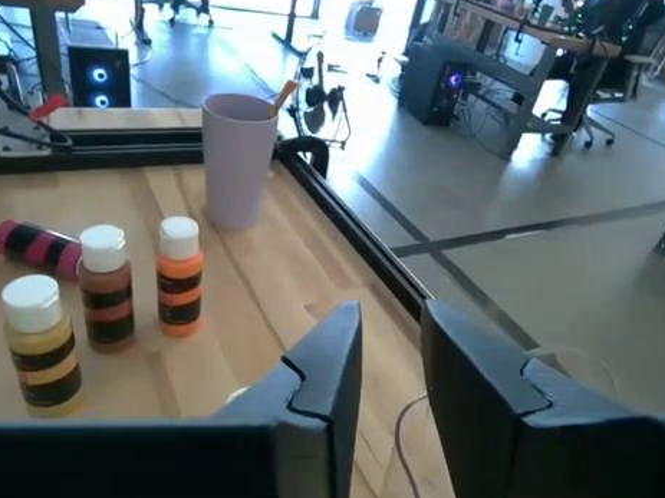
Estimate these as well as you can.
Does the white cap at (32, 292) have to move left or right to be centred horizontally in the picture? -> right
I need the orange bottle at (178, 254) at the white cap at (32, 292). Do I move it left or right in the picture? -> left
